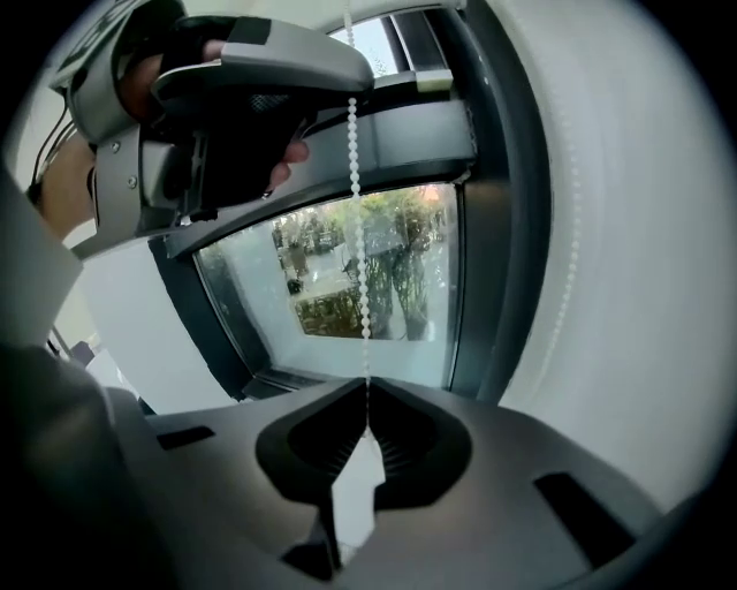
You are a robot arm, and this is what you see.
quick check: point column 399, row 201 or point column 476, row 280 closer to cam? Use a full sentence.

Between point column 399, row 201 and point column 476, row 280, the one more in the foreground is point column 476, row 280.

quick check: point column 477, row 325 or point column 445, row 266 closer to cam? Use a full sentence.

Between point column 477, row 325 and point column 445, row 266, the one more in the foreground is point column 477, row 325.

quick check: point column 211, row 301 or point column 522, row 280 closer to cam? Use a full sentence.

Between point column 211, row 301 and point column 522, row 280, the one more in the foreground is point column 522, row 280.

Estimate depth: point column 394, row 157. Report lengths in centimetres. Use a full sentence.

The camera's distance to point column 394, row 157 comes out to 14.2 cm.

